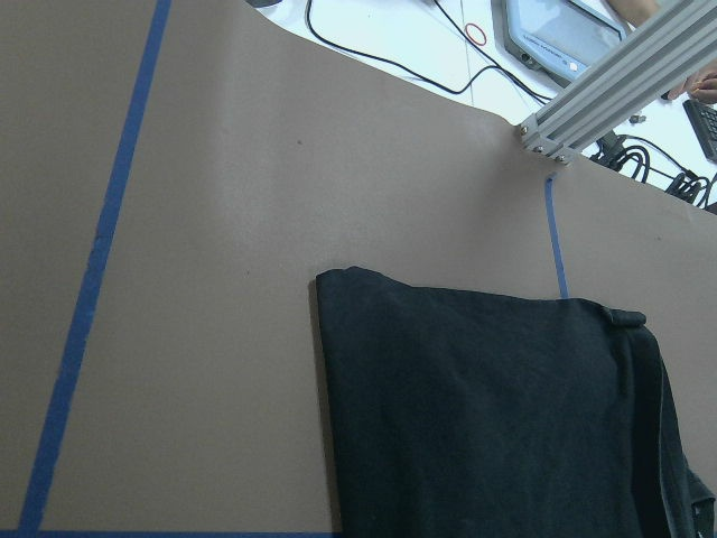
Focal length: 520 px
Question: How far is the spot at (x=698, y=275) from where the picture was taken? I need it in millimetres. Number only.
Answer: 631

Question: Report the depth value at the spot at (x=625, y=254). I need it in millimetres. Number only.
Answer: 575

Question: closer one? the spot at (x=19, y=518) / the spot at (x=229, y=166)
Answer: spot at (x=19, y=518)

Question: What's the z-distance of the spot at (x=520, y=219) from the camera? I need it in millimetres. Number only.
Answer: 512

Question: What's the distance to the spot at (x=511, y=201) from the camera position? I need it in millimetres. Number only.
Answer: 515

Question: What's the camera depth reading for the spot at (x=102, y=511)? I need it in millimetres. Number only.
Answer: 264

